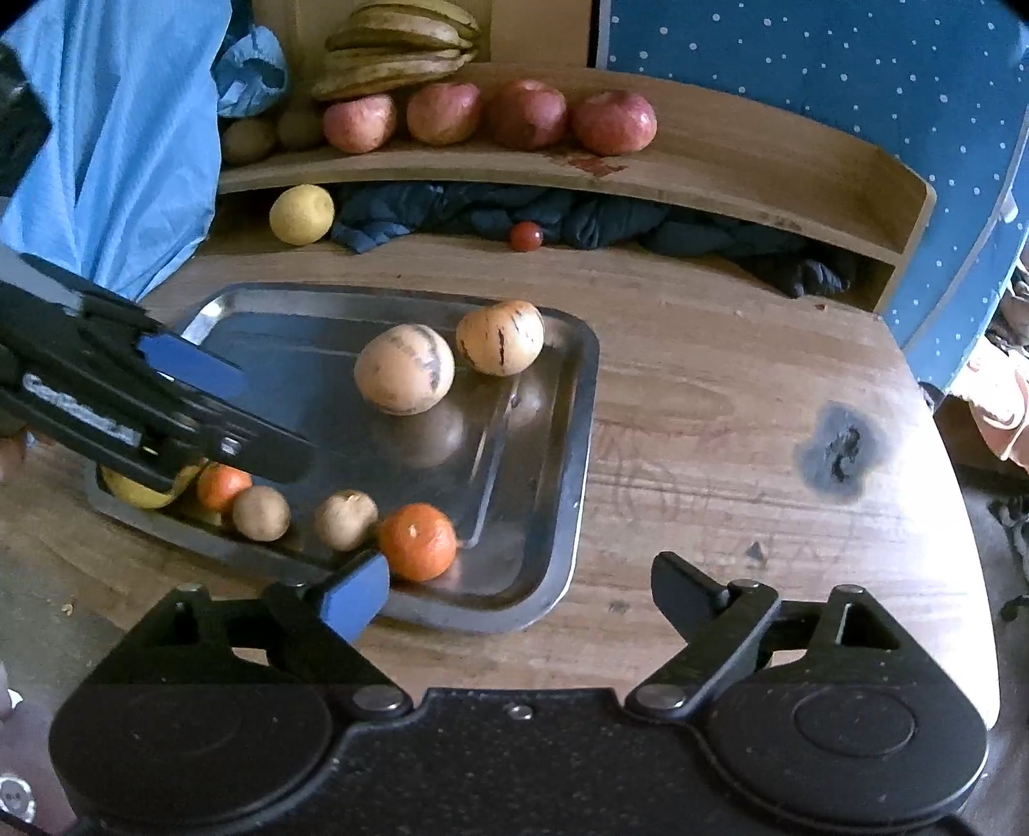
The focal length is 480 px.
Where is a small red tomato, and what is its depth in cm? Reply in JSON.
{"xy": [526, 235], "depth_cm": 36.4}
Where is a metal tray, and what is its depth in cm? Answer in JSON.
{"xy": [566, 450], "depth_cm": 24.3}
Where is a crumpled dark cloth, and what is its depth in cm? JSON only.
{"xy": [611, 218], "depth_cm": 35.6}
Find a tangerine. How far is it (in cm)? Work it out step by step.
Position in the image: (418, 542)
Edges: (400, 507), (437, 577)
Size in pixels = √((437 − 400)² + (577 − 507)²) = 79 px
Real size ≈ 3.4 cm
Depth = focal length × real size ÷ size in pixels = 480 × 3.4 ÷ 79 = 20.7 cm
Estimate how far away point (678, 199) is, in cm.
32.5
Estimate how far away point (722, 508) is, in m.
0.234
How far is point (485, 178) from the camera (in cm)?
33.9
